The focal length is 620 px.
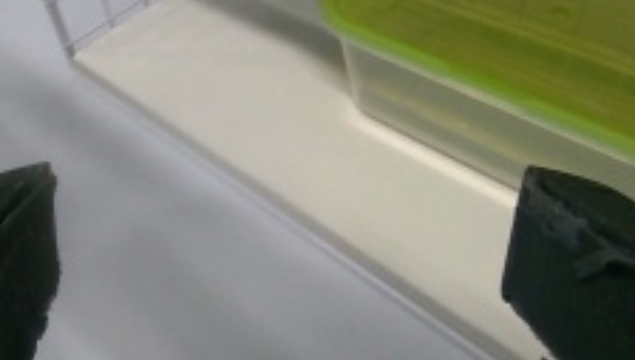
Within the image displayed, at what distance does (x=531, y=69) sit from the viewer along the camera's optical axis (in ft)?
0.918

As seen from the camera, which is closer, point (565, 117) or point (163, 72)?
point (565, 117)

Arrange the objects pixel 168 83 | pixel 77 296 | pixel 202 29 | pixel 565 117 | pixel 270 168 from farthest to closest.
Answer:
pixel 202 29, pixel 168 83, pixel 270 168, pixel 77 296, pixel 565 117

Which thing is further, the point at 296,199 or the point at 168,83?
the point at 168,83

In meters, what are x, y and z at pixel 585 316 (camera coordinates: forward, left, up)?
(0.077, -0.031, -0.016)

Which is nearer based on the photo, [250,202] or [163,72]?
[250,202]

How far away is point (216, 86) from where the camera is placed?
281mm

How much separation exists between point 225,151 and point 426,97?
0.082 meters

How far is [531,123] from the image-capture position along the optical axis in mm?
208

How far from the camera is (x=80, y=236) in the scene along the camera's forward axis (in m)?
0.242

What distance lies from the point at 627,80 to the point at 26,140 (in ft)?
0.876

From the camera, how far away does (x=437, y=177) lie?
242 mm

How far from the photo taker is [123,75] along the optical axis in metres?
0.288

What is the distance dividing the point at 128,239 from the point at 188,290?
3.6 cm

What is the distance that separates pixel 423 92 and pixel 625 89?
0.313 ft

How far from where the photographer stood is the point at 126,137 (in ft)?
0.921

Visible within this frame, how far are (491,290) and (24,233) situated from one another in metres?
0.166

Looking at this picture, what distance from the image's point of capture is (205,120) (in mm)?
266

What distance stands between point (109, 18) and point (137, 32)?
18 millimetres

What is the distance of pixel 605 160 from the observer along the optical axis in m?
0.201

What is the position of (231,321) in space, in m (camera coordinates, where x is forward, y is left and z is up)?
(0.218, 0.031, -0.050)

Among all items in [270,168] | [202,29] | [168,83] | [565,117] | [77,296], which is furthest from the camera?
[202,29]

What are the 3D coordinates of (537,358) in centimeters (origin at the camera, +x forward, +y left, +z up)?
(19.5, -6.4, -5.3)
